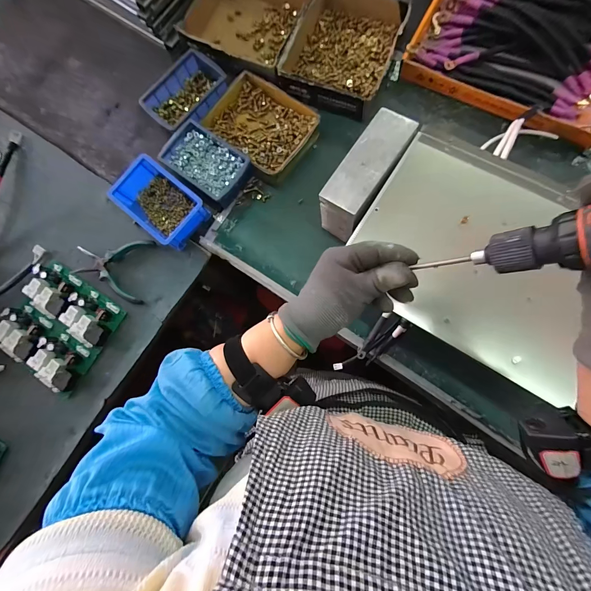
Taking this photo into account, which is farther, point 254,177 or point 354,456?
point 254,177

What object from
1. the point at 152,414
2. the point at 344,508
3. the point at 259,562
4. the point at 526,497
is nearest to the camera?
the point at 259,562

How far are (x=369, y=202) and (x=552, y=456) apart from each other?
33.1cm

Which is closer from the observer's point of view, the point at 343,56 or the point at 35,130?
the point at 343,56

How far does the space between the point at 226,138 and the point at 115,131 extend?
0.232 metres

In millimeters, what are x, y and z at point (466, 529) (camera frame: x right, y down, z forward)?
(105, 144, 185)

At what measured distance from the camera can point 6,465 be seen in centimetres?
52.6

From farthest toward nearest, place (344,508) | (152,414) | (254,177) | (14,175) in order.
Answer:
(14,175) → (254,177) → (152,414) → (344,508)

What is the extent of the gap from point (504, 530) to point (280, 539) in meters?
0.141

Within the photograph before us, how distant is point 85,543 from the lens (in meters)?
0.175

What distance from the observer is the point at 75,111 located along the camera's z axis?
0.616 m

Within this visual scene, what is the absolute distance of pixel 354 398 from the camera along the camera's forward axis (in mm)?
386

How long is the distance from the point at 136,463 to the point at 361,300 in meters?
0.233

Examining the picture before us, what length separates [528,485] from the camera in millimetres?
231

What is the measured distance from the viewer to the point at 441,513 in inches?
7.63

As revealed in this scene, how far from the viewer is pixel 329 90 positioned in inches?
20.15

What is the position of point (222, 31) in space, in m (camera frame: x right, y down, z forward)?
(-0.144, -0.522, 0.595)

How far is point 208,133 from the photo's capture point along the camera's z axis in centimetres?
53.4

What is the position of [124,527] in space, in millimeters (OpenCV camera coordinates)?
(-106, 143, 186)

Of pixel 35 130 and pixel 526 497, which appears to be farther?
pixel 35 130

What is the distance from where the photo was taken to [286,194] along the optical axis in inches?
21.51

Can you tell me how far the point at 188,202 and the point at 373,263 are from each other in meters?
0.389

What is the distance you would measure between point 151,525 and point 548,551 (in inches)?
9.65
